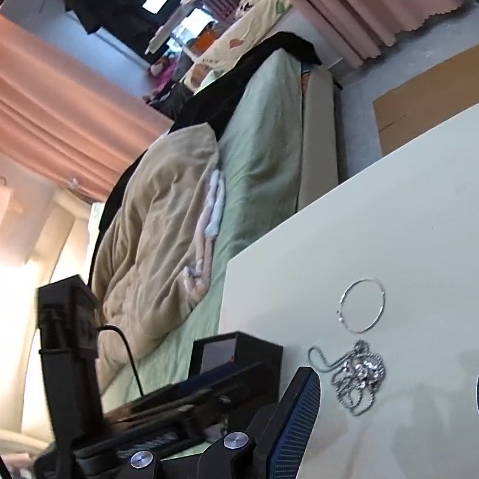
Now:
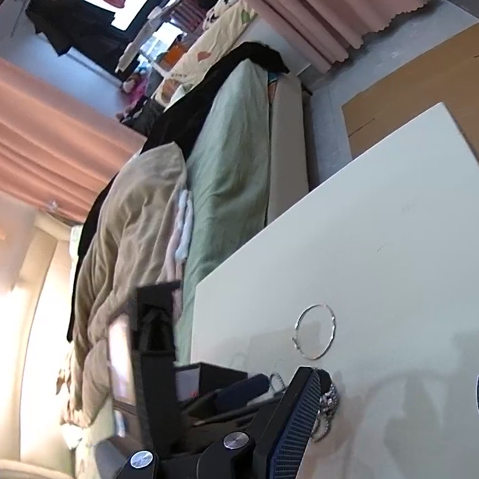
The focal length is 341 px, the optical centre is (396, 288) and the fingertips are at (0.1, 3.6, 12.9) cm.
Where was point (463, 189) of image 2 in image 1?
out of view
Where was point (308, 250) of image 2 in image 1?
[355, 229]
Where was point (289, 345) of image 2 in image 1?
[333, 318]
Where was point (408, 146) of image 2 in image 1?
[459, 136]
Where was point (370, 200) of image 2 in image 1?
[421, 185]
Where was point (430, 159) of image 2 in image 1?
out of view
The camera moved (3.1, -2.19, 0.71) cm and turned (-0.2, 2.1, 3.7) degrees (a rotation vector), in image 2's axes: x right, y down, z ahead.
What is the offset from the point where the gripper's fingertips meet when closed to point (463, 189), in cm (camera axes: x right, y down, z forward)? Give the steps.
In image 1: out of view, so can't triangulate
Depth by eye ≈ 25.1 cm
Right of the camera ≈ 5.2 cm
Down from the camera ≈ -7.6 cm
From the fingertips = (right, down, depth) - fingertips = (5.2, -7.6, 25.1) - (0.1, 3.6, 12.9) = (5.1, -11.2, 12.2) cm
Would closing now pinch that exact spot? no
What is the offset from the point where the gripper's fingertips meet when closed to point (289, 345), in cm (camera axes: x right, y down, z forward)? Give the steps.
In image 1: (333, 318)
Lens distortion: too large to triangulate
Depth by eye ≈ 31.1 cm
Right of the camera ≈ -10.2 cm
Down from the camera ≈ 5.5 cm
From the fingertips = (right, down, depth) - fingertips = (-10.2, 5.5, 31.1) - (0.1, 3.6, 12.9) = (-10.3, 1.9, 18.2) cm
Would closing now pinch that exact spot? no
